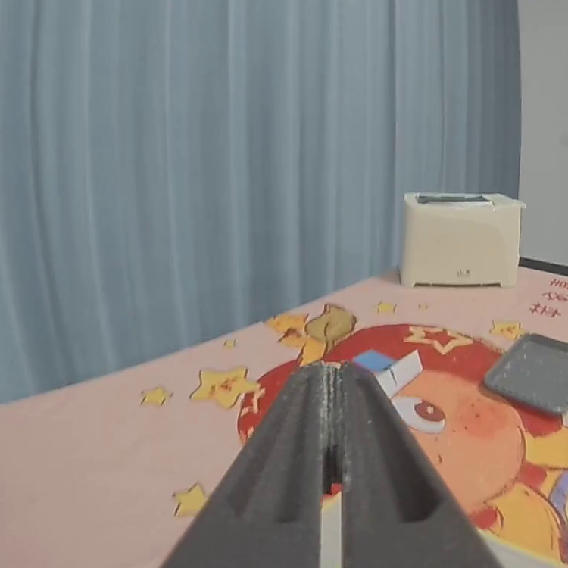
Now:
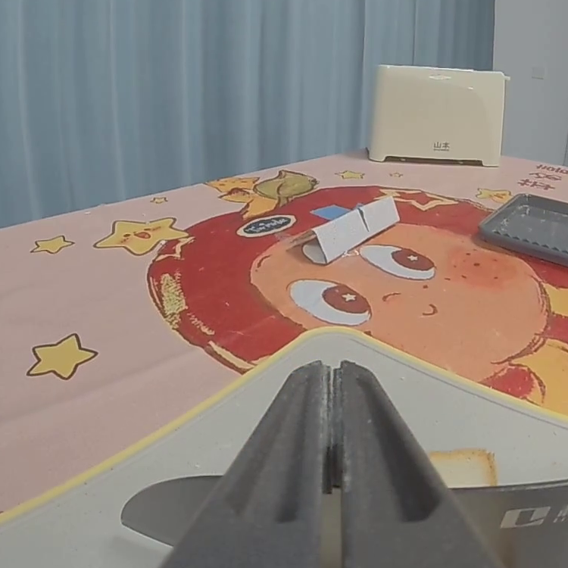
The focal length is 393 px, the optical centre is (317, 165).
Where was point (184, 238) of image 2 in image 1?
[257, 390]
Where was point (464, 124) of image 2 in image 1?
[484, 252]
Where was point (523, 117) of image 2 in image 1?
[553, 182]
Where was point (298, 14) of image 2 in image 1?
[332, 117]
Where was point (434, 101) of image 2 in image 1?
[457, 234]
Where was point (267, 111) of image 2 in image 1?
[307, 210]
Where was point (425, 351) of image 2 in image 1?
hidden
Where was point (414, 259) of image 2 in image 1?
[431, 411]
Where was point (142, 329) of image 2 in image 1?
hidden
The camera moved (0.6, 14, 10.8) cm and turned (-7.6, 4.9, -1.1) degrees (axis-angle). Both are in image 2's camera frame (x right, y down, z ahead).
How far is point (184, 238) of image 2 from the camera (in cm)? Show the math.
In image 1: (257, 390)
Lens distortion: too large to triangulate
Depth ≈ 34.3 cm
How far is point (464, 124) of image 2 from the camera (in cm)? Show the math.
In image 1: (484, 252)
Lens distortion: too large to triangulate
Depth ≈ 63.0 cm
